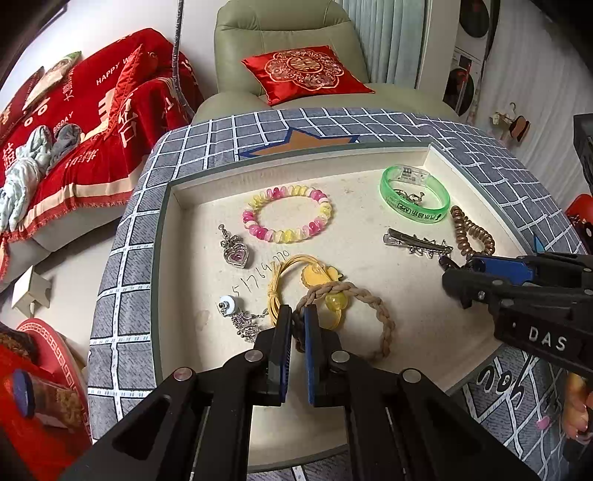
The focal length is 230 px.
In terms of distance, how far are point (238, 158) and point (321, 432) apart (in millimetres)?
272

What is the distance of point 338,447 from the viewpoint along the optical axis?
8.8 centimetres

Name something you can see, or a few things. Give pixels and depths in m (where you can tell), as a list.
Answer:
- cushion (305,72): 0.652 m
- tan braided band (365,315)
- yellow cord (276,292)
- pink-and-yellow bead bracelet (287,214)

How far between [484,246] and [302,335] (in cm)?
19.1

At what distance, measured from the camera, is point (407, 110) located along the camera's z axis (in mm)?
609

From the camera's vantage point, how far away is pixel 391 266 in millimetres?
157

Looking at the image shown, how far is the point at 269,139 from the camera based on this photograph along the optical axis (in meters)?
0.277

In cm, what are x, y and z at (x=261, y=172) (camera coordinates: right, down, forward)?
(-3.4, -7.3, 19.5)

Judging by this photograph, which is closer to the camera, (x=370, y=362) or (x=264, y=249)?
(x=370, y=362)

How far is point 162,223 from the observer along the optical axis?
0.146 m

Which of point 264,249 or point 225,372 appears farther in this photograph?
point 264,249

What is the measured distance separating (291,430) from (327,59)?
1.095 meters

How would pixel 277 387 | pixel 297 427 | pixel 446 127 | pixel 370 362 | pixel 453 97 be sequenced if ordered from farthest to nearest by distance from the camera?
1. pixel 453 97
2. pixel 446 127
3. pixel 370 362
4. pixel 297 427
5. pixel 277 387

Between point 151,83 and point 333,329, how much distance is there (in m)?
0.862

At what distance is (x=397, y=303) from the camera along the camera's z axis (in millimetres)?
140

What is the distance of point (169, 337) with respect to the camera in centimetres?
10.9

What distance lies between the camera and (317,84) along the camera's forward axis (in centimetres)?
65.5

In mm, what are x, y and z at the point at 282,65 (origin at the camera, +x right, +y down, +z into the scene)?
(-62, -718, 656)
